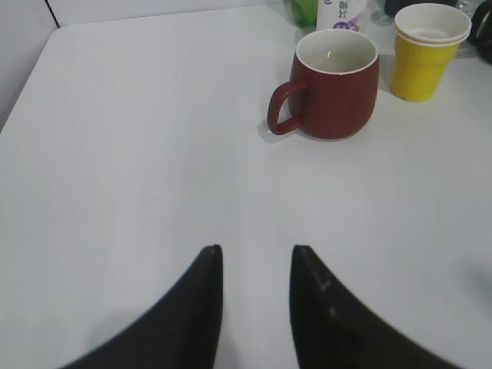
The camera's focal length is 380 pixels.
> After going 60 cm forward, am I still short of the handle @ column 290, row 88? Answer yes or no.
No.
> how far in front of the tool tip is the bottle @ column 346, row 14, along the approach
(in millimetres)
374
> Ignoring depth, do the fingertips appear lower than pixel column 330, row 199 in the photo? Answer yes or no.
Yes.
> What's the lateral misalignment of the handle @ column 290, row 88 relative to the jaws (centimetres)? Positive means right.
+3.8
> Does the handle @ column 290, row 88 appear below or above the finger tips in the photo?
Above.
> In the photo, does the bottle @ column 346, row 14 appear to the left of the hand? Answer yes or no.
No.
